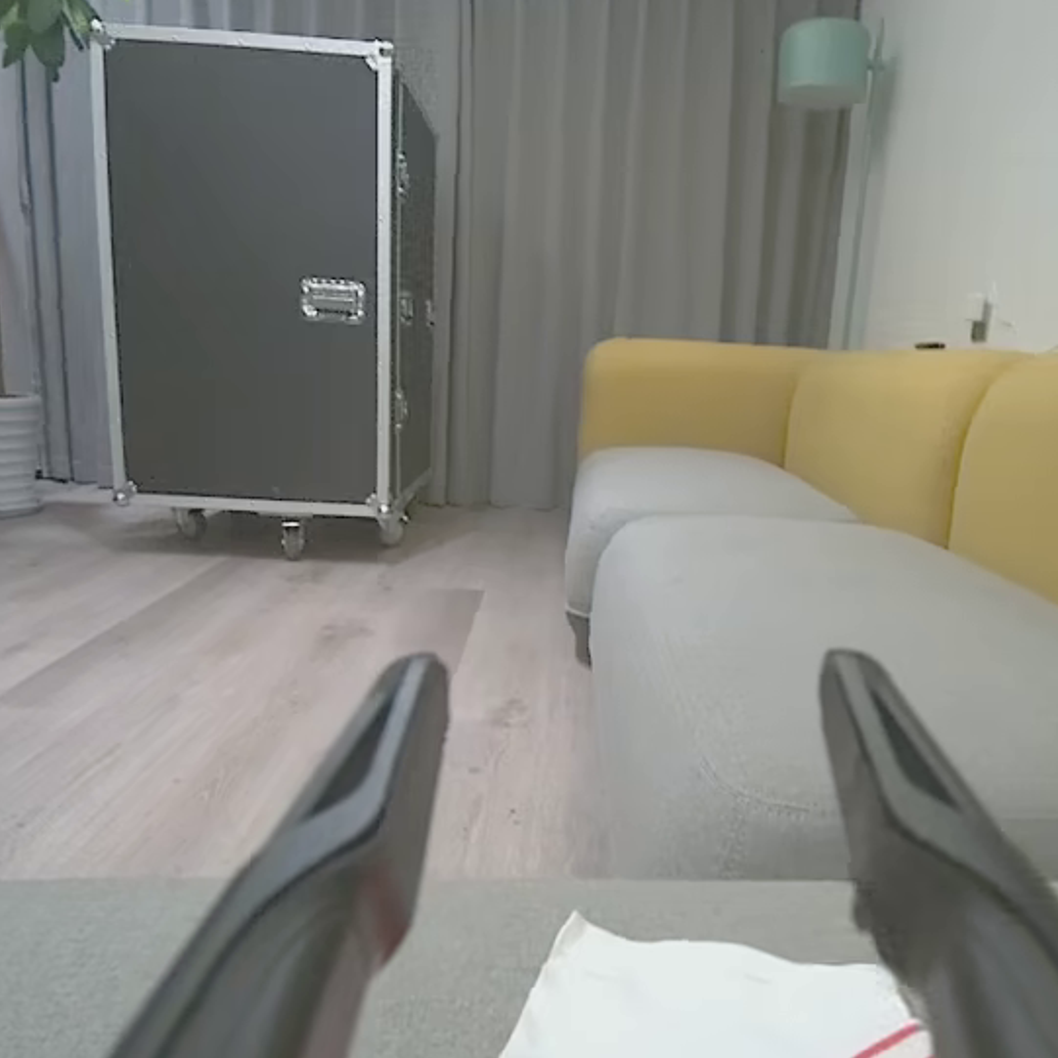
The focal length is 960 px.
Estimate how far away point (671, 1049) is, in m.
0.323
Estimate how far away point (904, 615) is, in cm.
99.5
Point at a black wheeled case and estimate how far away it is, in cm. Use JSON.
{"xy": [257, 272], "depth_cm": 241.6}
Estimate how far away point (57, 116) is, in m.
3.259
